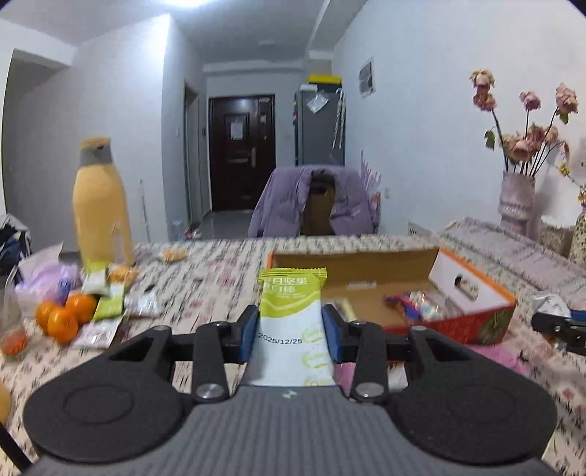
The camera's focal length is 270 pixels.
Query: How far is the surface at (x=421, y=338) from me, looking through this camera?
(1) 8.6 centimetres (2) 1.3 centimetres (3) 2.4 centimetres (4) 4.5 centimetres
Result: (1) 8.6 centimetres
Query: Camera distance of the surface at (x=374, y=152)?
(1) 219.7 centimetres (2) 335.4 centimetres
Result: (1) 219.7 centimetres
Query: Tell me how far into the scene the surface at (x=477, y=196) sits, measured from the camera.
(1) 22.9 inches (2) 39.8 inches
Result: (2) 39.8 inches
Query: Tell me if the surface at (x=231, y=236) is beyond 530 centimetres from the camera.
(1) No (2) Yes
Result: (1) No
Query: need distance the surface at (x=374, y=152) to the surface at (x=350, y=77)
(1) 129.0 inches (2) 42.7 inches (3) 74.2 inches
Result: (2) 42.7 inches
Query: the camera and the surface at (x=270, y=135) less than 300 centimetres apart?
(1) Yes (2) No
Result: (2) No
